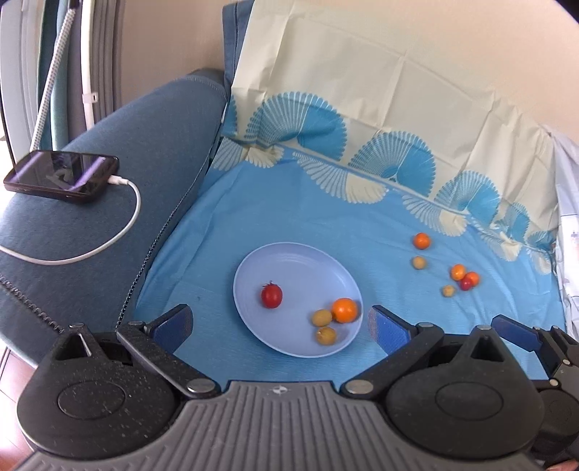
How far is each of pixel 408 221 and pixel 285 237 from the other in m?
0.339

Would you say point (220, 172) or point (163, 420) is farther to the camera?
point (220, 172)

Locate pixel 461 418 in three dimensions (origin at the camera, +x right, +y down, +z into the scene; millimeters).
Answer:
(41, 40, 41)

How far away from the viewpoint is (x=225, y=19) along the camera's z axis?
19.46 inches

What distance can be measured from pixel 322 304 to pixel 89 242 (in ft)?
1.041

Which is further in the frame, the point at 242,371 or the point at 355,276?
the point at 355,276

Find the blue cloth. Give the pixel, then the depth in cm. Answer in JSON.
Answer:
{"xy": [289, 202], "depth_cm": 54.5}

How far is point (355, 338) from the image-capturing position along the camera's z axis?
372mm

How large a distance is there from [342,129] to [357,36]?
0.823 feet

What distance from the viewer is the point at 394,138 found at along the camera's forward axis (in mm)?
627

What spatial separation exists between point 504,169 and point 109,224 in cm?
98.2

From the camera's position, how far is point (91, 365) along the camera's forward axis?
0.058 metres

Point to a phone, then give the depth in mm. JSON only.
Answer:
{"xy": [61, 179], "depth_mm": 210}

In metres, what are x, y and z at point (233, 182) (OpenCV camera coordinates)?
(-0.100, -0.123, 0.535)

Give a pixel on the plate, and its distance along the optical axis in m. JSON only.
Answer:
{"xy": [289, 261], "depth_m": 0.432}

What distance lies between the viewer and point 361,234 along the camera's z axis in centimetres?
53.9

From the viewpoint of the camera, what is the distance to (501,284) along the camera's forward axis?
1.782 ft

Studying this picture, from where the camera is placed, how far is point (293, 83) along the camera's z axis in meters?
0.558

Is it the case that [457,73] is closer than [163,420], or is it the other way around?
[163,420]

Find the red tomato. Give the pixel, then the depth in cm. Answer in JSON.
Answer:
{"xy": [271, 295], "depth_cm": 35.8}

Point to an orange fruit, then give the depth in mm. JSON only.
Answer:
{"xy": [344, 310], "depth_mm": 364}

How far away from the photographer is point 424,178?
0.685 meters
